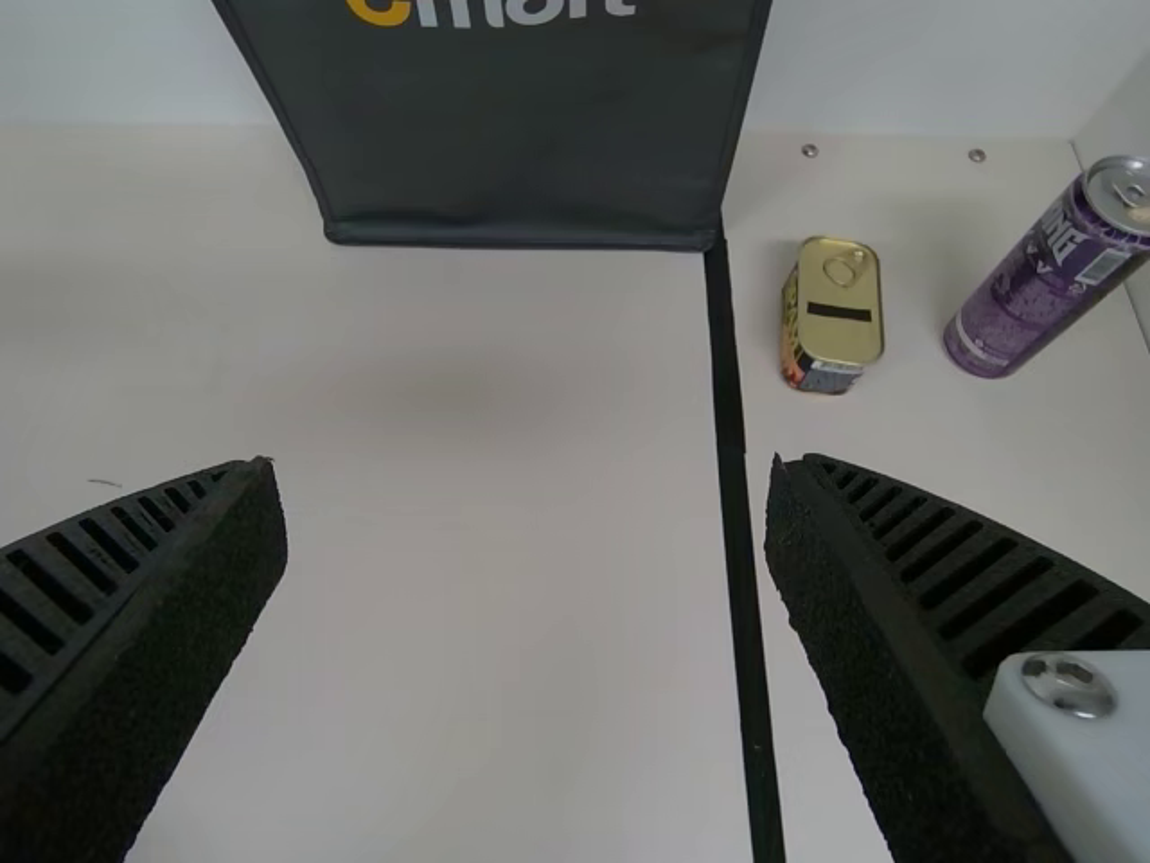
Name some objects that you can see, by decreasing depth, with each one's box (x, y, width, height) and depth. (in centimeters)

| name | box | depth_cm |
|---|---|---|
| gold rectangular tin can | [782, 237, 102, 157] | 46.3 |
| black emart bag | [214, 0, 555, 250] | 43.7 |
| purple beverage can | [943, 156, 207, 222] | 36.8 |

